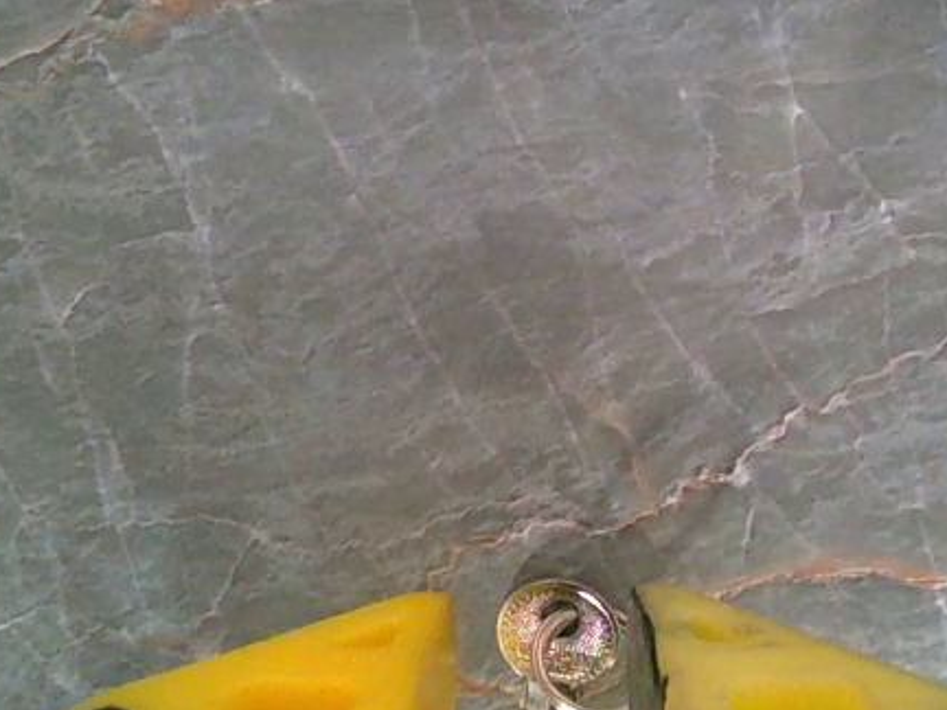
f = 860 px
### To line the hand up with the key seen at (566,640), how far left or right, and how far up or down? No need to be exact.
right: 5 mm; down: 14 mm

### How far forward, along the gripper's axis, is the key seen at (566,640) from the tips of the jaws? No need to be exact.
12 mm

